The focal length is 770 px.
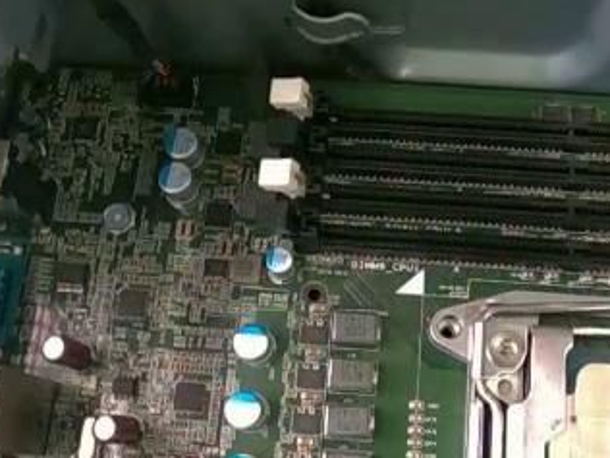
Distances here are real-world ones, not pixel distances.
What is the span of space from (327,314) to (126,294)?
0.160 ft

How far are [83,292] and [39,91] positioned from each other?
56mm

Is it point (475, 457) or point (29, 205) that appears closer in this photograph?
point (475, 457)

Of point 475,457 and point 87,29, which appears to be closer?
point 475,457

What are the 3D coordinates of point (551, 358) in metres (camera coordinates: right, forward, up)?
(0.055, 0.167, -0.029)

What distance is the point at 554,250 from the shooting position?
0.588ft

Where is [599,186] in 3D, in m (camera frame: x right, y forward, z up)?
(0.072, 0.182, 0.010)

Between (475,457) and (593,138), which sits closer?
(475,457)

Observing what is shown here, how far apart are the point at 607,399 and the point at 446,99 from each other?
0.273ft

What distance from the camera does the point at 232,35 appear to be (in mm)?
186

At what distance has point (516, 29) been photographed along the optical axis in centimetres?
17.9

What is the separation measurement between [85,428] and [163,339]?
26 millimetres

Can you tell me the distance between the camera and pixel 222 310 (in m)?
0.185

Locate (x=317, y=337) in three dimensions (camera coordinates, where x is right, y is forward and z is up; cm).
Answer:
(0.3, 17.9, -2.5)

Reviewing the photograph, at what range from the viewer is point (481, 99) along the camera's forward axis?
0.636ft

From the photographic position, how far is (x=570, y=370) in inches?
6.59

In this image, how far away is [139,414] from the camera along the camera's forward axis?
180mm

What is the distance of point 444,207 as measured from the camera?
0.607 ft

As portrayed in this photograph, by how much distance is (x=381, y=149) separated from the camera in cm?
19.1

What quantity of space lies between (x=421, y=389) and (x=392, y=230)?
0.038 metres

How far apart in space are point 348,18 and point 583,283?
3.27 inches
